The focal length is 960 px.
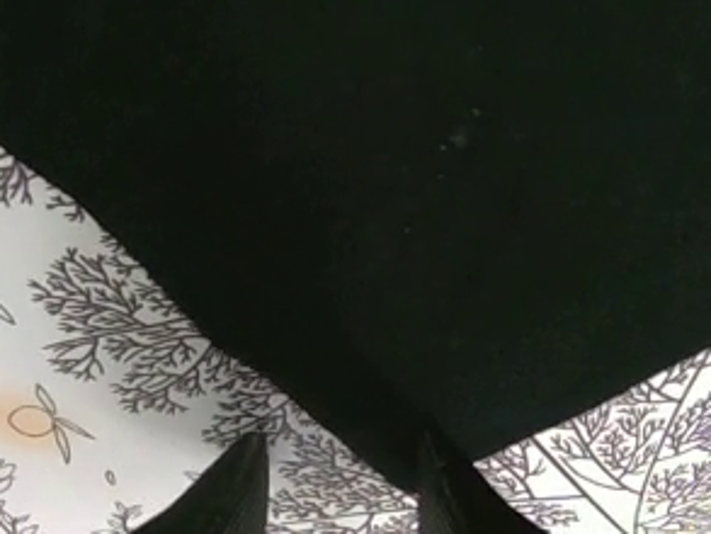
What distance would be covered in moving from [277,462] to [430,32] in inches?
2.98

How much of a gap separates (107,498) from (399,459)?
0.048 m

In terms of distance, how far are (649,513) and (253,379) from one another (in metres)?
0.079

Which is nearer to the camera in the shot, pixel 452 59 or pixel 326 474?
pixel 452 59

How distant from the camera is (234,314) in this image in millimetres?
131

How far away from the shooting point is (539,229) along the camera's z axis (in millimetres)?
127

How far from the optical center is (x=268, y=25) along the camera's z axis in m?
0.106

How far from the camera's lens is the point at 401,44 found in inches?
4.28

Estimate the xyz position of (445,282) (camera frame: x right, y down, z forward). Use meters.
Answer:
(0.012, 0.002, 0.131)

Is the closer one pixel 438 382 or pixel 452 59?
pixel 452 59

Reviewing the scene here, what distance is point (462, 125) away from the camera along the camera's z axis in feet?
0.380

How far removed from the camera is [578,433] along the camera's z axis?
0.503 feet

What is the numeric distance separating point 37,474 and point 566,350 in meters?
0.085

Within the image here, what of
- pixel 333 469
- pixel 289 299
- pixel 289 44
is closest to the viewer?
pixel 289 44

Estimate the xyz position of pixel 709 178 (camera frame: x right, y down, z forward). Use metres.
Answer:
(0.045, -0.011, 0.123)

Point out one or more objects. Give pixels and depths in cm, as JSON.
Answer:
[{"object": "black cloth", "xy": [493, 20], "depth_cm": 10.8}]

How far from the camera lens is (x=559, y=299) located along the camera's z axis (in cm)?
13.5

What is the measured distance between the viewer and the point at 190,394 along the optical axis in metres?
0.141
